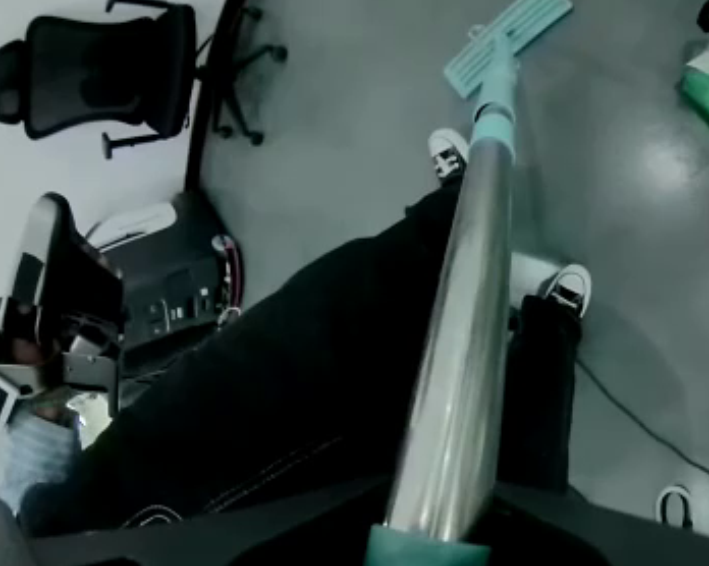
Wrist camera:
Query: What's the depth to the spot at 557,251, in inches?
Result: 25.3 inches
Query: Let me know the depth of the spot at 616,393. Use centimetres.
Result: 57.1 centimetres
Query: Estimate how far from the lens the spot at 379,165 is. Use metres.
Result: 0.990 metres
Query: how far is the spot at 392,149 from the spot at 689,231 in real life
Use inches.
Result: 32.7 inches
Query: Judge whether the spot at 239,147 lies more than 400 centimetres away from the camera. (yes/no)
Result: No
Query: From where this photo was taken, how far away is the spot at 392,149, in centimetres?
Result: 94.1 centimetres
